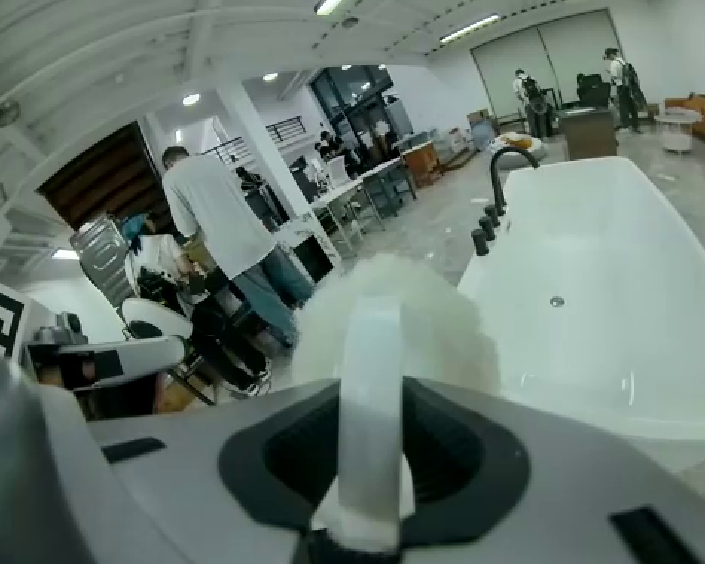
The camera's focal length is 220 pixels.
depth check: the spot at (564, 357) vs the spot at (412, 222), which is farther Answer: the spot at (412, 222)
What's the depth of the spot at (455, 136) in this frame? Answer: 475 centimetres
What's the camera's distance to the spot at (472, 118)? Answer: 431 centimetres
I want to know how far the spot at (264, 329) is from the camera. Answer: 231 centimetres
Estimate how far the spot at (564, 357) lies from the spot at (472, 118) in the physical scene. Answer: 608 centimetres
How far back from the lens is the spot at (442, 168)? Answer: 415 centimetres
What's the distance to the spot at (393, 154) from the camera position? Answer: 599 centimetres
